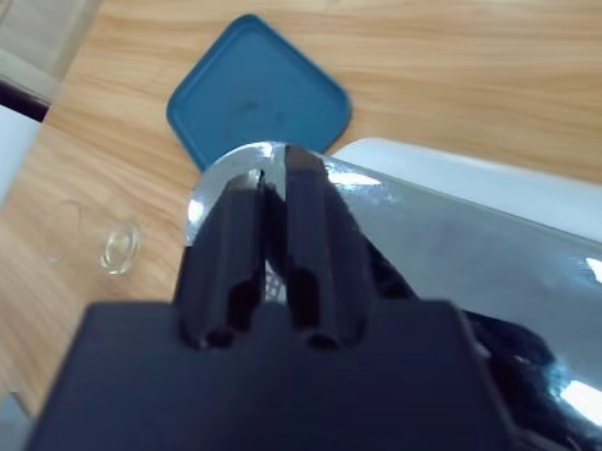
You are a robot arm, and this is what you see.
- Is the camera more than 60 cm away from point (517,114)? (Y/N)
- N
- camera to point (160,160) distance pls
Use cm. Roughly is fine.
- It's roughly 51 cm from the lens.
- which is nearer, point (477,120) or point (51,264)
- Looks like point (477,120).
- Tell me: point (177,67) or point (581,64), which is nearer the camera?
- Point (581,64), I think.
- What's the distance from my viewpoint to point (5,154) in cm? Roughly is fine.
- Somewhere near 72 cm.
